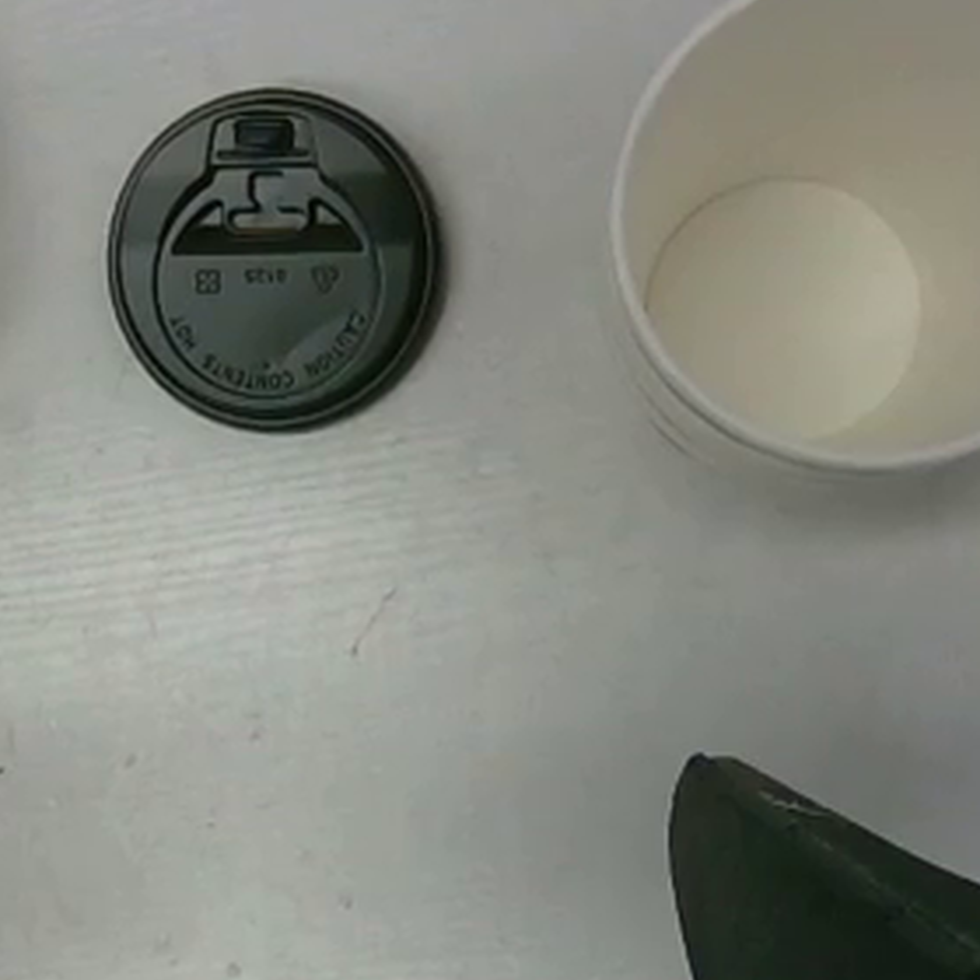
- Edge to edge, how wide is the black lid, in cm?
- The width of the black lid is 8.5 centimetres.
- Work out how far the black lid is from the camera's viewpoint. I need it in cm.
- Seen from the camera, the black lid lies at a depth of 36.2 centimetres.
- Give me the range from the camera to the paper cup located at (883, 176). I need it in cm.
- The camera sees the paper cup located at (883, 176) at a depth of 29.8 centimetres.
